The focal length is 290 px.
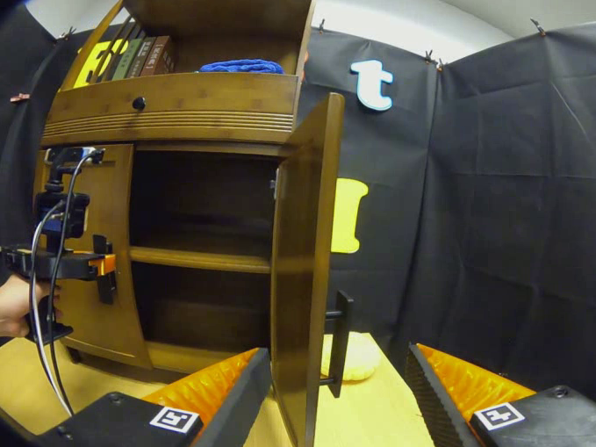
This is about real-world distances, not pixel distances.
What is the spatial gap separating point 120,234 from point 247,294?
51.1 cm

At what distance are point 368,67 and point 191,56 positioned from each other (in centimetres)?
74.6

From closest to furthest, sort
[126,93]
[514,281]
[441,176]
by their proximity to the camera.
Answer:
[126,93], [514,281], [441,176]

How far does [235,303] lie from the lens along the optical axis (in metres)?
0.883

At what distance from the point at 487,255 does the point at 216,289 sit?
955 mm

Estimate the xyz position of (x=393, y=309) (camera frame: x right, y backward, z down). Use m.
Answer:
(0.432, -1.188, 0.454)

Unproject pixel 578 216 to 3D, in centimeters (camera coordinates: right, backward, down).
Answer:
(79.7, -50.7, -2.5)

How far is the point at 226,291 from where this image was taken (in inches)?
34.52

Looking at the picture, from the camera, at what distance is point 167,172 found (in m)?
0.814

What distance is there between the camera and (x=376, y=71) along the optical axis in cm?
104.9

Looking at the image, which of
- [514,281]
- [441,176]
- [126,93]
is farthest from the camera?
[441,176]

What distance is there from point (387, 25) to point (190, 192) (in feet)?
4.373

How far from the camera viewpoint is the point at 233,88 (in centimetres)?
44.7

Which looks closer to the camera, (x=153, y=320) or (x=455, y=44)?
(x=153, y=320)

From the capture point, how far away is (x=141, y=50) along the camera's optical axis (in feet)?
2.034

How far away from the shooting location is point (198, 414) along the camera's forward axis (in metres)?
0.072

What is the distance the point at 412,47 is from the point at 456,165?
2.509 ft

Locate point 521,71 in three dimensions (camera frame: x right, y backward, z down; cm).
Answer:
(80.3, -64.7, -65.9)

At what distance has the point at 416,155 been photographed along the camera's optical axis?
3.697ft

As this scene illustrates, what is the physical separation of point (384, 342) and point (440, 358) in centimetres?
128.1

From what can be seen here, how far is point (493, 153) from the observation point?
0.830 m

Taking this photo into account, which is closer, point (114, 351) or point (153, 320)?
point (114, 351)
